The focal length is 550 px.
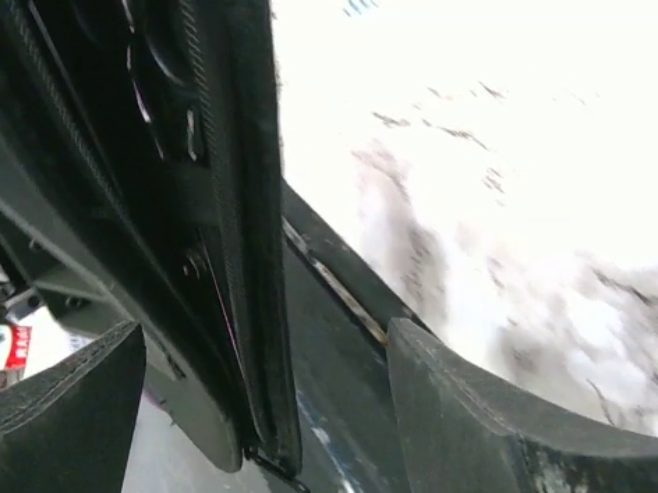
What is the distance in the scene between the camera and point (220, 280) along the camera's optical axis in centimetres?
14.3

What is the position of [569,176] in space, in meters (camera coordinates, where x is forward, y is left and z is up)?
(0.203, -0.086, 0.025)

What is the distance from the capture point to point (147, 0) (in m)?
0.108

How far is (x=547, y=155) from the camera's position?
211mm

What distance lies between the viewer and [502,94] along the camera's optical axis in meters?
0.230

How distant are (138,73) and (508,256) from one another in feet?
0.512

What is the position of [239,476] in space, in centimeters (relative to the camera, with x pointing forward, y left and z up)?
(35.9, 6.0, -15.5)

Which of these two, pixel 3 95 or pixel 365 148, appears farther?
pixel 365 148

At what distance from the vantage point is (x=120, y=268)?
0.127 m

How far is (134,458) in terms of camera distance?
526 millimetres

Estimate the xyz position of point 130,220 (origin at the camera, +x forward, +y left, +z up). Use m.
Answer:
(0.126, 0.047, 0.006)

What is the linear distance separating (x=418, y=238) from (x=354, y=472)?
12.2 cm

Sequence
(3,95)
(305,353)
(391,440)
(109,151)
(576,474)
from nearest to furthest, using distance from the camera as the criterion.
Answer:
(576,474)
(3,95)
(109,151)
(391,440)
(305,353)

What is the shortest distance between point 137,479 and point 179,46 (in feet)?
1.668

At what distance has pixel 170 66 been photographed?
11.4 cm

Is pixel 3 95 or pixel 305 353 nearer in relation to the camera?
pixel 3 95

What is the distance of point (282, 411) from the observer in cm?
16.5

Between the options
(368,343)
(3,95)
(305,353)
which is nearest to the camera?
(3,95)

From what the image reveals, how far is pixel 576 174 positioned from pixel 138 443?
47.7 centimetres

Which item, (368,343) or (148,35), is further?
(368,343)

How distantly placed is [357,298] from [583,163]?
0.435ft

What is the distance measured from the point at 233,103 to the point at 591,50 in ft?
0.518

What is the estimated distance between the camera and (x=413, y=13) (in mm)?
279
